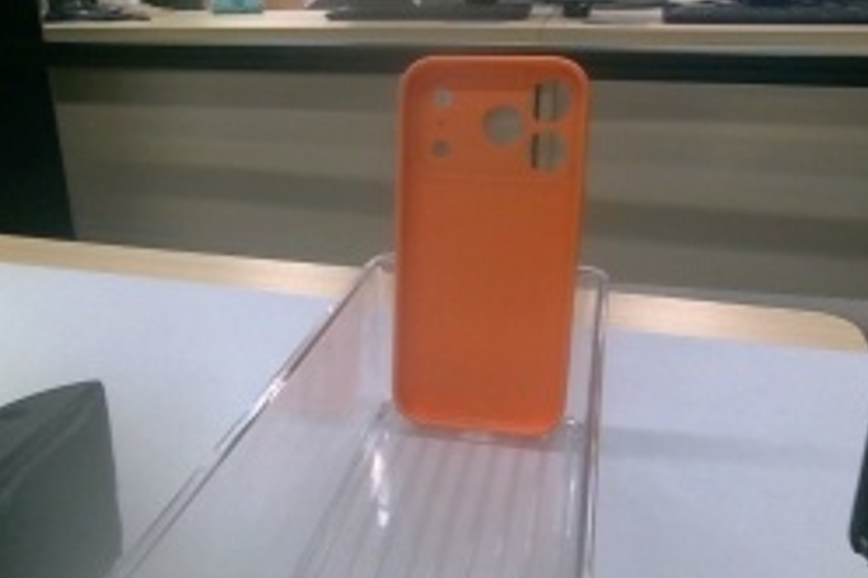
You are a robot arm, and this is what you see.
Question: Along whichever side is longest, how long is the orange phone case at pixel (495, 110)? [cm]
Answer: I'd say 15 centimeters.

